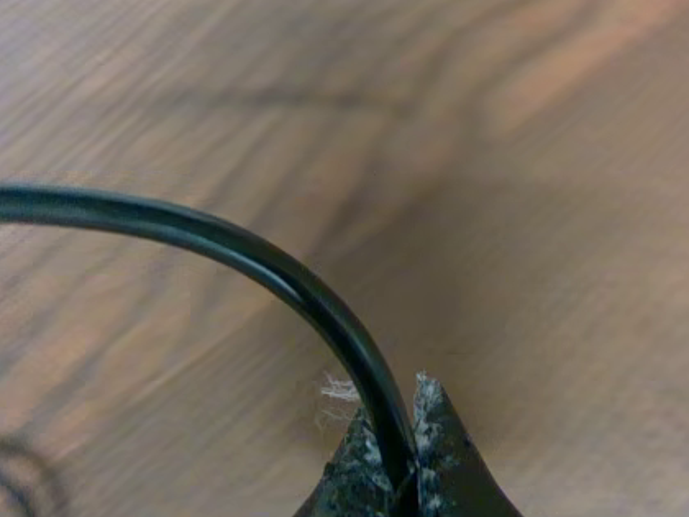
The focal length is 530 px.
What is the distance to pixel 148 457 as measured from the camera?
6.77 inches

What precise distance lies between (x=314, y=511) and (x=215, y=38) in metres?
0.201

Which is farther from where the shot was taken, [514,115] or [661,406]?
[514,115]

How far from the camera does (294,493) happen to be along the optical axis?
0.524 ft

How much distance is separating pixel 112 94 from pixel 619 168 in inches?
7.59

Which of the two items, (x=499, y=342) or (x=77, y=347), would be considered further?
(x=77, y=347)

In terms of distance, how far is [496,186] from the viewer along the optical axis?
0.176m

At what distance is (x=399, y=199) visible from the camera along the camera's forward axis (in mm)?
181

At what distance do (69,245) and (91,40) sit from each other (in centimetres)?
9.1

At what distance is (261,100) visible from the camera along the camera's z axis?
20.4 centimetres

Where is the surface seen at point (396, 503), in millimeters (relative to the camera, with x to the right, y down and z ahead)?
(6, 28, 62)

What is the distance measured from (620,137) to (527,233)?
0.048 meters

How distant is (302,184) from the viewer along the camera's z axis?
190 millimetres

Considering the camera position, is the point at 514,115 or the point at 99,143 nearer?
the point at 514,115

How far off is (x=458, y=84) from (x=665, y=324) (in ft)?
0.351

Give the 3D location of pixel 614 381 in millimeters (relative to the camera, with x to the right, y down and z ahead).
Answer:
(80, 36, 150)

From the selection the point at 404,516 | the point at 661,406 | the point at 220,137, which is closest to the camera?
the point at 404,516

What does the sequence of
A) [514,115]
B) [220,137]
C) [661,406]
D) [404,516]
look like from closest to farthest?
1. [404,516]
2. [661,406]
3. [514,115]
4. [220,137]

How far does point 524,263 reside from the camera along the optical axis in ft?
0.545

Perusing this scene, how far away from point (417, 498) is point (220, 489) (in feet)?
0.389

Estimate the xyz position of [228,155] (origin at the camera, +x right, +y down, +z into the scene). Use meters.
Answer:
(-0.042, -0.038, 0.200)

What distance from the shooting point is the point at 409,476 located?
66mm

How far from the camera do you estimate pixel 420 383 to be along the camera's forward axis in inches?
6.30
